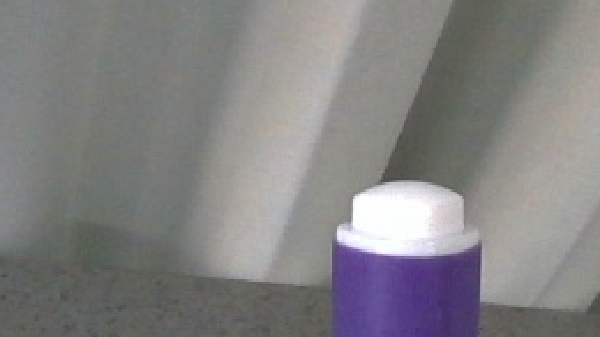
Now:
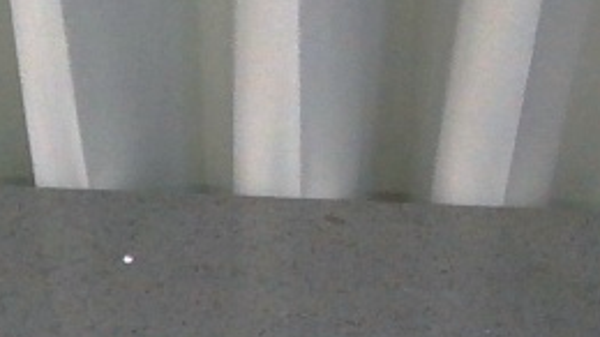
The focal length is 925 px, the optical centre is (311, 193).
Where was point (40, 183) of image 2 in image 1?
out of view
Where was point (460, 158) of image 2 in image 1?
out of view
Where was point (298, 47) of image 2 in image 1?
out of view
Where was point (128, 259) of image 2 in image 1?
out of view
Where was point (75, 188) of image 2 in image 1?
out of view
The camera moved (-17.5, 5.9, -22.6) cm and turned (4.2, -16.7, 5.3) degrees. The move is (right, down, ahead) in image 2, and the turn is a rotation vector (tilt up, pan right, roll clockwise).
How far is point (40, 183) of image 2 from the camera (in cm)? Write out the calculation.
Match in image 1: out of view, so can't triangulate
Estimated depth ≈ 67.3 cm
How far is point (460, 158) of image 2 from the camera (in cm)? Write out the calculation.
Match in image 1: out of view, so can't triangulate
Estimated depth ≈ 66.1 cm
